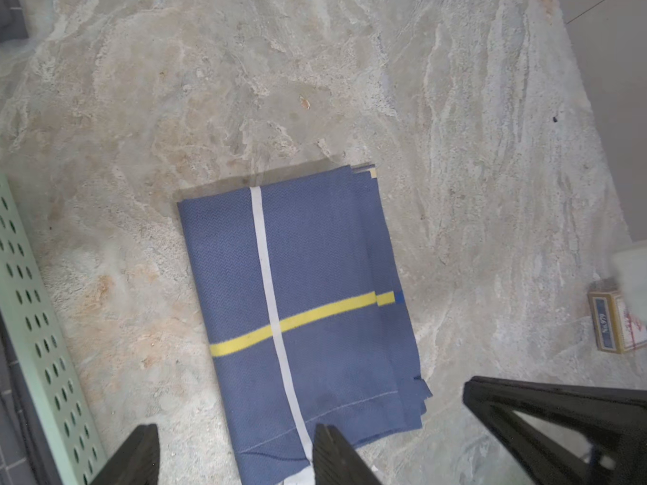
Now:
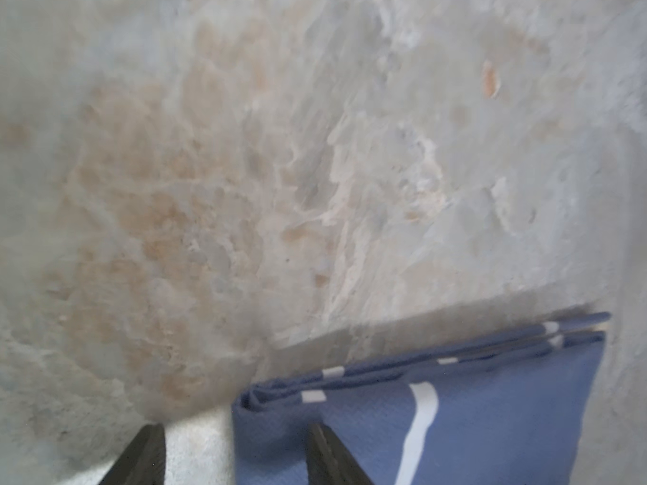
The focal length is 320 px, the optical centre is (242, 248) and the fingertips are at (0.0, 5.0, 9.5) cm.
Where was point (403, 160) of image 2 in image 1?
[272, 134]
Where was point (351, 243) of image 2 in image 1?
[256, 167]
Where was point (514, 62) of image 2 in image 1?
[314, 95]
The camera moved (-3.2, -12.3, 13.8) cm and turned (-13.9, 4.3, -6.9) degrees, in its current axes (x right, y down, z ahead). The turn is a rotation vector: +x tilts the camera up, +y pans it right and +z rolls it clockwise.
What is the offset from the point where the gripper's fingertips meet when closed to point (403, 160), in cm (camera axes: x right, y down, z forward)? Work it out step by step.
Same point in image 1: (272, 134)
Lens distortion: small
Corrected for the turn = (272, 134) rotated by (13.9, -4.3, 6.9) degrees = (270, 41)
Parallax in x = 270 - 403 = -133 px
Pixels from centre = 270 - 242 = 28 px
Depth = (focal length * move right - pixels from centre * move ahead) / parallax = (320 * (-3.2) - 28 * 13.8) / (-133) = (-1024 - 386.4) / (-133) = -1410.4 / (-133) = 10.6 cm
Right of the camera ≈ 5.3 cm
Down from the camera ≈ -2.7 cm
From the fingertips = (right, down, depth) - fingertips = (5.3, -2.7, 10.6) - (0.0, 5.0, 9.5) = (5.3, -7.7, 1.1) cm
Would closing now pinch that exact spot? no
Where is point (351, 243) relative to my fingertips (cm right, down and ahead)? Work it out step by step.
Same point in image 1: (256, 167)
Lens distortion: small, but non-square pixels can throw off triangulation
Depth ≈ 10.4 cm
Right of the camera = (x - centre x) * depth / focal length = (351 - 242) * 10.4 / 320 = 3.5 cm
Down from the camera = (y - centre y) * depth / focal length = (243 - 248) * 10.4 / 320 = -0.2 cm
From the fingertips = (right, down, depth) - fingertips = (3.5, -0.2, 10.4) - (0.0, 5.0, 9.5) = (3.5, -5.2, 0.9) cm
Would closing now pinch that exact spot? no
